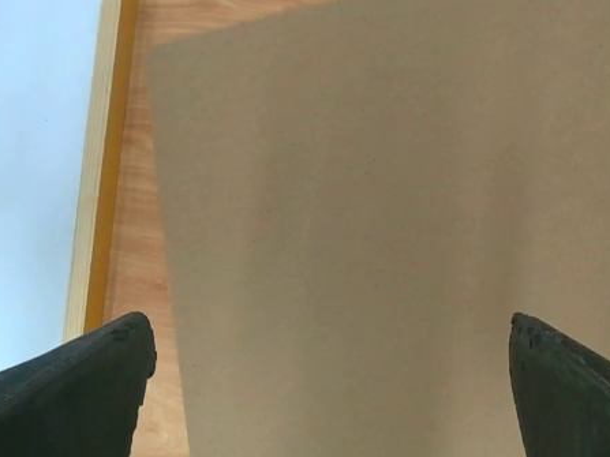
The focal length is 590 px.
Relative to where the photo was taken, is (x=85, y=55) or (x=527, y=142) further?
(x=85, y=55)

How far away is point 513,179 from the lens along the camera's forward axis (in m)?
0.339

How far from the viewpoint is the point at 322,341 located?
0.353 m

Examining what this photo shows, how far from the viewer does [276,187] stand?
1.229 feet

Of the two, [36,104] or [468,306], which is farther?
[36,104]

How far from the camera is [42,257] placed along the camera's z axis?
404 millimetres

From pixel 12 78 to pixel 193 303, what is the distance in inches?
8.26

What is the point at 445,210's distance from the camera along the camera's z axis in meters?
0.347

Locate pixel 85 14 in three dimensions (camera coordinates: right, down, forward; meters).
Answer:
(-0.150, -0.147, 0.422)

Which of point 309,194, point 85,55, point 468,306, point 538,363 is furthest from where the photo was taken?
point 85,55

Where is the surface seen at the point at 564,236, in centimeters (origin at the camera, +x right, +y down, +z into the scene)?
(15.0, 0.5, 32.8)

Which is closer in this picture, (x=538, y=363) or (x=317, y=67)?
(x=538, y=363)

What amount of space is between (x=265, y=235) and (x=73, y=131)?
6.09 inches

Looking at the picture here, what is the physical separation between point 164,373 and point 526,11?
318mm

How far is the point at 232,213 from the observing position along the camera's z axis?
14.93 inches

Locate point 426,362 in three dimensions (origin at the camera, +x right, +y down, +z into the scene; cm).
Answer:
(7.2, 7.9, 33.7)

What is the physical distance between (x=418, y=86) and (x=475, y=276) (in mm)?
122

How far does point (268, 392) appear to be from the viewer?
356mm

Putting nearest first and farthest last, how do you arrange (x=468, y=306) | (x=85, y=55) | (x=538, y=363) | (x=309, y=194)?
(x=538, y=363), (x=468, y=306), (x=309, y=194), (x=85, y=55)

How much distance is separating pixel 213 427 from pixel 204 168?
0.540 ft

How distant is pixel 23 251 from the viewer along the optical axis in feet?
1.343

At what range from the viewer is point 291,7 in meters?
0.390

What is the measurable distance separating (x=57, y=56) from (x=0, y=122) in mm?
62
